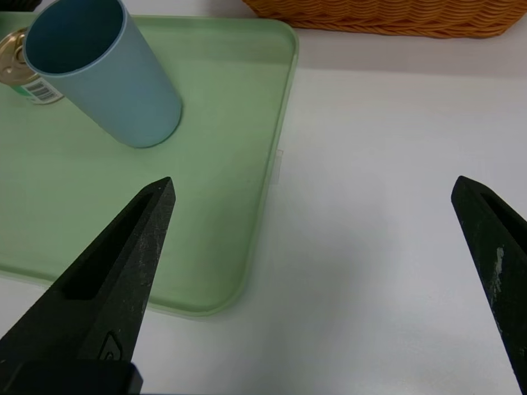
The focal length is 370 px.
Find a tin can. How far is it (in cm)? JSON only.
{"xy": [17, 68], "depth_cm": 33.2}
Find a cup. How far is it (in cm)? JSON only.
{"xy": [104, 84], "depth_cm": 23.5}
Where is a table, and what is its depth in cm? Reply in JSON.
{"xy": [395, 185], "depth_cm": 27.5}
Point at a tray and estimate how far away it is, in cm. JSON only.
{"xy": [221, 185], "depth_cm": 29.6}
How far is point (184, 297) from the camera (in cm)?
26.9
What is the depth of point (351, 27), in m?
0.326
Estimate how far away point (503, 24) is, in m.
0.287
